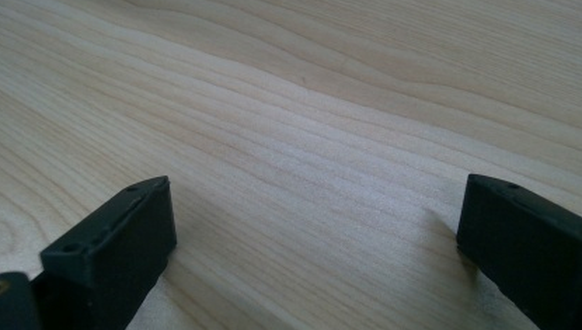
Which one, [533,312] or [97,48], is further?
[97,48]

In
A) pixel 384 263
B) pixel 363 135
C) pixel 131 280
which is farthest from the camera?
pixel 363 135

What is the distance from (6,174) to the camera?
0.107 m

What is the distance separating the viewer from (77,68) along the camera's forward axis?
13.0 centimetres

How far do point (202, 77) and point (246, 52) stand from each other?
23mm

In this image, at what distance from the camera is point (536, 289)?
0.212ft

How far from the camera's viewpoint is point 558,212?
6.3 centimetres

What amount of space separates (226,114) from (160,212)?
0.179 feet

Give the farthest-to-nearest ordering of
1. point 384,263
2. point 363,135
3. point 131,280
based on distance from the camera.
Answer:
point 363,135 > point 384,263 > point 131,280

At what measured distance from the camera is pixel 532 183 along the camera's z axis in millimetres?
107

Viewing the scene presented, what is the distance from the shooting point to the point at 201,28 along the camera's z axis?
0.141m

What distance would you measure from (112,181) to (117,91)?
41mm

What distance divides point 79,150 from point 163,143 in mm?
31

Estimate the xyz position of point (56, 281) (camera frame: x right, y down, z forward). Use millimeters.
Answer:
(-41, 20, 53)

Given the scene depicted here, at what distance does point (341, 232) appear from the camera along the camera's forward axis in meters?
0.099

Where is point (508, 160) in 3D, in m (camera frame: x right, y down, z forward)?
(0.080, -0.002, 0.111)

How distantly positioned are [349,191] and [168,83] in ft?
0.282

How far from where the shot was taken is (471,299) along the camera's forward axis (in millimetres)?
90

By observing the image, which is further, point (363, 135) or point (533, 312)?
point (363, 135)

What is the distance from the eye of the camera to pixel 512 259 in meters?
0.069

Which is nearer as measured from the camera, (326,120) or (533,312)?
(533,312)

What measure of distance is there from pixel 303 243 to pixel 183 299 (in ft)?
0.130

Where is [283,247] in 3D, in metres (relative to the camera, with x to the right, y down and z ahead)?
(-0.002, 0.026, 0.096)
